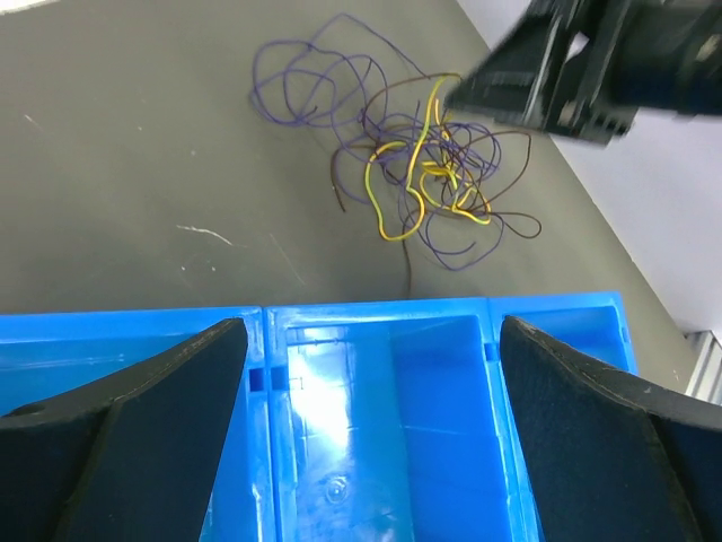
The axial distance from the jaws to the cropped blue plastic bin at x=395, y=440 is 4.5 centimetres.
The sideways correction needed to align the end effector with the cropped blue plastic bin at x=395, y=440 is 2.2 centimetres to the right.
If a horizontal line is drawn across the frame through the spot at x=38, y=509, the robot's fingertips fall above it.
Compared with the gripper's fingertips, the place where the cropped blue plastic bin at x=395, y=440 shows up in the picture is lower.
